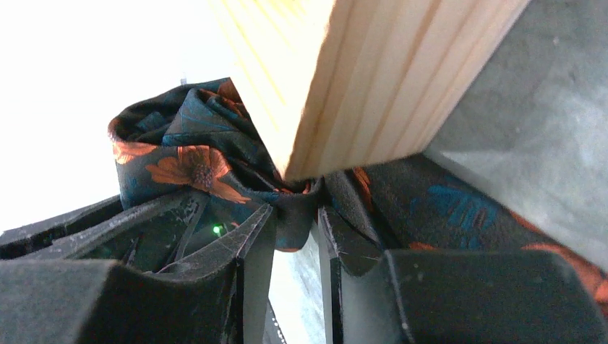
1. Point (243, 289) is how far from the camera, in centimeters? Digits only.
7.8
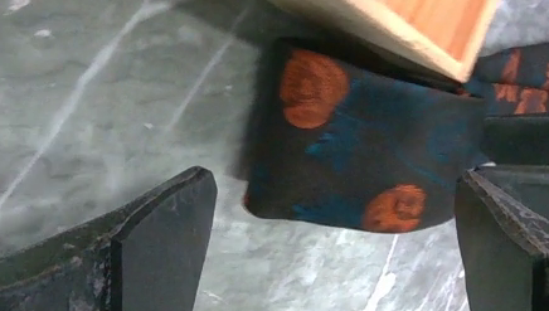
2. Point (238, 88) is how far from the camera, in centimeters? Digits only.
19.0
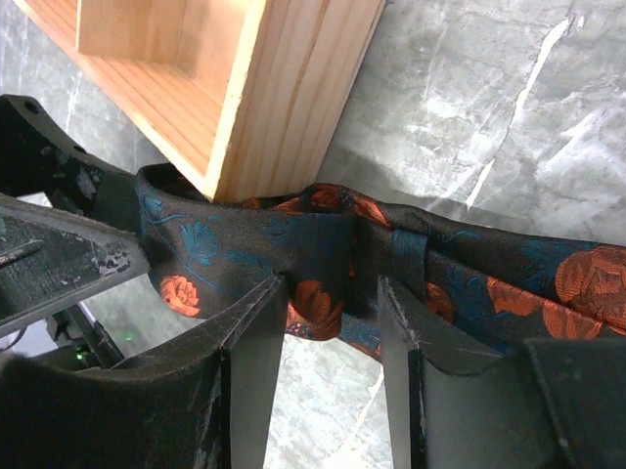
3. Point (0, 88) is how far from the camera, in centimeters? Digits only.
46.6
